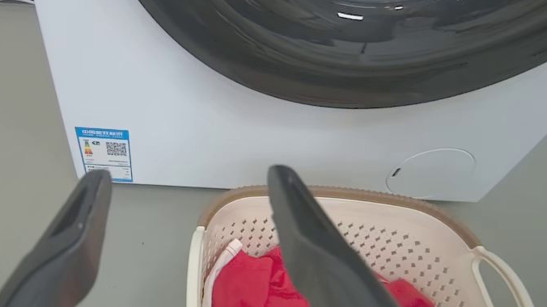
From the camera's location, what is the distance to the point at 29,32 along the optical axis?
775 millimetres

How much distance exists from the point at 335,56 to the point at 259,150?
7.22 inches

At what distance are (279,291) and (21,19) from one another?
2.620ft

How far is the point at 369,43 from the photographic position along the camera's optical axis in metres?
0.447

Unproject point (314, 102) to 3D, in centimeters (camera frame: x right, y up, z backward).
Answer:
(4.5, 6.0, -47.4)

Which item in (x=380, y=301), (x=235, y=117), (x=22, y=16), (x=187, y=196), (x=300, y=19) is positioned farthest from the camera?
(x=22, y=16)

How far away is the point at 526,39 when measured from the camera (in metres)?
0.444

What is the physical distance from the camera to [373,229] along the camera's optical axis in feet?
1.772

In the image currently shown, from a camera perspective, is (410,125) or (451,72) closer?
(451,72)

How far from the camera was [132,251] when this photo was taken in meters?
0.539

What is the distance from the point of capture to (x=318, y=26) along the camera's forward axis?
16.83 inches

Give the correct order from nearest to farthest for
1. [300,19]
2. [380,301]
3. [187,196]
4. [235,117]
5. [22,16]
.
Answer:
[380,301] → [300,19] → [235,117] → [187,196] → [22,16]

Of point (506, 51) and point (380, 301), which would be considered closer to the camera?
point (380, 301)

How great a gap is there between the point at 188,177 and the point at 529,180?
2.177 ft

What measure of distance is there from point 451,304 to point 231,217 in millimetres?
270

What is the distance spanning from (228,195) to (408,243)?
0.785 feet

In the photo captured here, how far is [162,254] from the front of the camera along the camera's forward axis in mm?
550

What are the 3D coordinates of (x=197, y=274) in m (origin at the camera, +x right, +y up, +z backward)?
(-0.076, -0.122, -0.395)

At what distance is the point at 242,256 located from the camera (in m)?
0.524

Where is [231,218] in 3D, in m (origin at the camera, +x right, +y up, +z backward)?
(-0.051, -0.078, -0.480)

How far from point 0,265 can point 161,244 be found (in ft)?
0.708

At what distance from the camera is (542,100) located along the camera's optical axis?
0.550 meters
